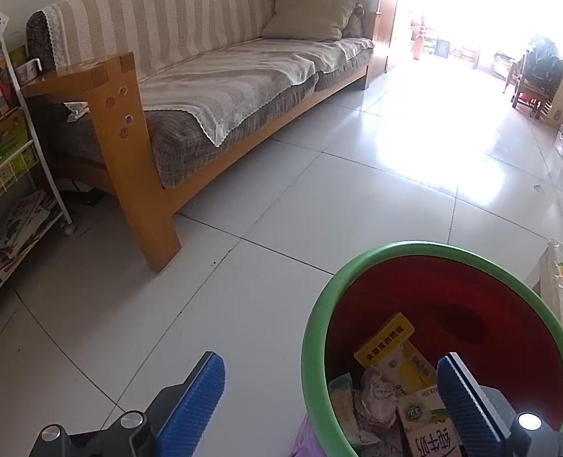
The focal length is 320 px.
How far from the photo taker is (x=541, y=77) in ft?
6.417

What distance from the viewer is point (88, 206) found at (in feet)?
3.742

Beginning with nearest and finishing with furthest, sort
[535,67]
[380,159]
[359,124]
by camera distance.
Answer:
[380,159] < [359,124] < [535,67]

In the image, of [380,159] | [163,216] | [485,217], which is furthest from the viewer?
[380,159]

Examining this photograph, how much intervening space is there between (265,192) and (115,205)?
59.9 centimetres

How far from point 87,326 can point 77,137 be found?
23.58 inches

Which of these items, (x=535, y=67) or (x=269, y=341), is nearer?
(x=269, y=341)

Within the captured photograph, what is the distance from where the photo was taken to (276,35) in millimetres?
1611

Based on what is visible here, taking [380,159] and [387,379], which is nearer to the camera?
[387,379]

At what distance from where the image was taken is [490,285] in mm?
264

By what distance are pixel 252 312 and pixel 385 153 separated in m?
0.970

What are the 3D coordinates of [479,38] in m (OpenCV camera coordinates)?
(2.636, -2.929, 3.275)

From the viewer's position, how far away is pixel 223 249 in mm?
931

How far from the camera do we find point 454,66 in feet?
10.884

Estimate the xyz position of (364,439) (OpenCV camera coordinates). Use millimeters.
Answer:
(76, 205, 249)

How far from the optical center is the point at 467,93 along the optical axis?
234.6 centimetres

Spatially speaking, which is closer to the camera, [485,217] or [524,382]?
[524,382]

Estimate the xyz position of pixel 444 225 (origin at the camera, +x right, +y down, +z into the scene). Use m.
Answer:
(0.567, -0.023, 1.001)

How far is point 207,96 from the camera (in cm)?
82.4

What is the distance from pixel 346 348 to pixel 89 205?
1.226 m

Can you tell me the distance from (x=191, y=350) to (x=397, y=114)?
1688 mm

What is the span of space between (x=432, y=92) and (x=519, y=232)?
66.10 inches

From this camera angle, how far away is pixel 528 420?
5.3cm
